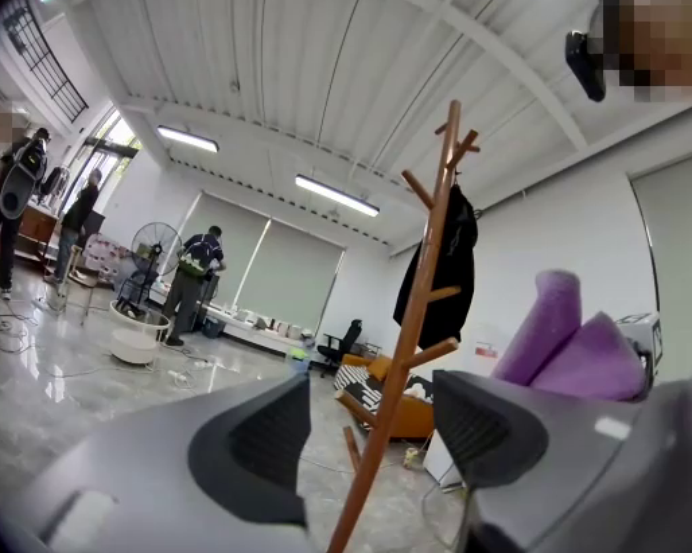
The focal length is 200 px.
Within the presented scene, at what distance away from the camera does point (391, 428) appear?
0.270 metres

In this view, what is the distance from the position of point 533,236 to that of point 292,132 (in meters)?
2.825

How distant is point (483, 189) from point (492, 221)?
0.395 m

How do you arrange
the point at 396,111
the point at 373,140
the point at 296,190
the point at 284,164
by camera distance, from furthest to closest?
1. the point at 296,190
2. the point at 284,164
3. the point at 373,140
4. the point at 396,111

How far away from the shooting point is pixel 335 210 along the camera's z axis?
336.7cm

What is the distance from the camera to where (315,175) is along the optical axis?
290.5 cm

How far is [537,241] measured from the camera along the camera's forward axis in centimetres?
129.6

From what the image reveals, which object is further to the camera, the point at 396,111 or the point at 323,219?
the point at 323,219

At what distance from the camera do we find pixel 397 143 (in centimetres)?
184.3

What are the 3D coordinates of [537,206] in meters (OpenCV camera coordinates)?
(1.789, -0.678, 1.365)

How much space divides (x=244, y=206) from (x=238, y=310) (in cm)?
207.2

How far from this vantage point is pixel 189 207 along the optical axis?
3.678m

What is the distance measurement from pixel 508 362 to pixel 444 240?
0.275 metres

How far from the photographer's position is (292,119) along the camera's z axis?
6.375ft

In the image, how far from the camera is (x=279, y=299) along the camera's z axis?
12.913 ft

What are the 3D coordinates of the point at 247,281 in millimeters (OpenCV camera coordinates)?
(-1928, 104, 3823)

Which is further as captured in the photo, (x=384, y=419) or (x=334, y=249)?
(x=334, y=249)

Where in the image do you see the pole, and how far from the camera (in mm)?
[403, 377], 282 mm

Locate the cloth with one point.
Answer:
(572,338)
